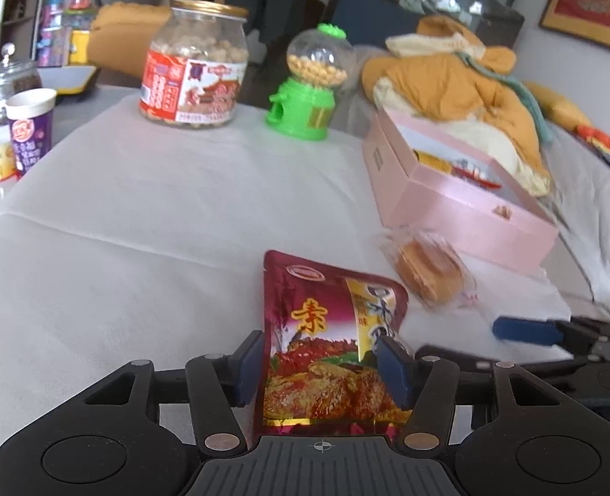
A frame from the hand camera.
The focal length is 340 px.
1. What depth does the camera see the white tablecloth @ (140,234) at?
around 0.20 meters
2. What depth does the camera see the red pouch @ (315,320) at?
around 0.16 meters
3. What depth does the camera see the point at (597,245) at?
around 0.73 meters
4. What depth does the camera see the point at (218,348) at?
around 0.16 meters
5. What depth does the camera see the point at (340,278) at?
around 0.20 meters
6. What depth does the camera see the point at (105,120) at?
around 0.31 meters
